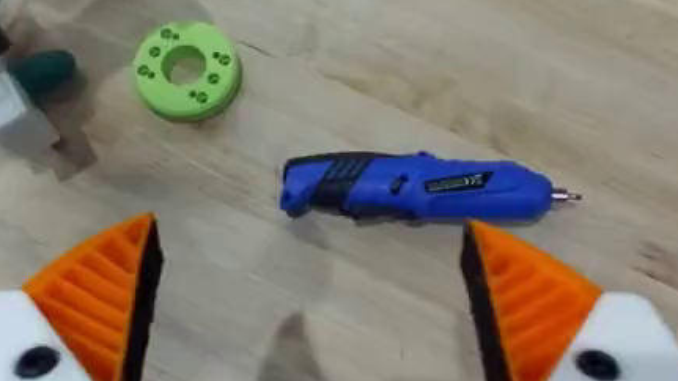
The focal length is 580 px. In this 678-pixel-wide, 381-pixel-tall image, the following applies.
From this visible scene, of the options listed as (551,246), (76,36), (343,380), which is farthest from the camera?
(76,36)

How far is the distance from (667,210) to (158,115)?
42.2 cm

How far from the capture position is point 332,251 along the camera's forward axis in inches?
17.93

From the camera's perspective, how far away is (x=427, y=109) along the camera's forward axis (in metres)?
0.491

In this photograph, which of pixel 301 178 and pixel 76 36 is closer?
pixel 301 178

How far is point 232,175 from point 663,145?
352mm

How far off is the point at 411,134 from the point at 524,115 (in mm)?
96

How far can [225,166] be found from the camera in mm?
475

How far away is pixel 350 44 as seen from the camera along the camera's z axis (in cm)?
50.8

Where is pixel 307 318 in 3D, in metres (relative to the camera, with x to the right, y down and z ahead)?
(-0.025, 0.099, 0.440)

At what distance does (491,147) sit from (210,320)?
0.874ft

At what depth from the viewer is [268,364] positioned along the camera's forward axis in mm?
430

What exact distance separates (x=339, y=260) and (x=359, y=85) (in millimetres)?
152

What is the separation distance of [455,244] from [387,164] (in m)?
0.085

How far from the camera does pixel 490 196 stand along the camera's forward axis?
1.403 ft

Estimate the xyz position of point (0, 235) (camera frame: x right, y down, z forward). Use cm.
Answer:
(-27.7, 3.7, 45.6)

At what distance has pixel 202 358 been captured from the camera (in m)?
0.431

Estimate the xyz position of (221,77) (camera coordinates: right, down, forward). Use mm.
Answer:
(-98, -93, 476)

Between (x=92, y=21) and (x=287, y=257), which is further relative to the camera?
(x=92, y=21)

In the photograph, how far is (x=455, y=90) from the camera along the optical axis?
1.629 ft

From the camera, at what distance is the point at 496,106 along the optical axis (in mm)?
493

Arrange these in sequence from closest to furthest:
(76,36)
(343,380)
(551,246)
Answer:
1. (343,380)
2. (551,246)
3. (76,36)
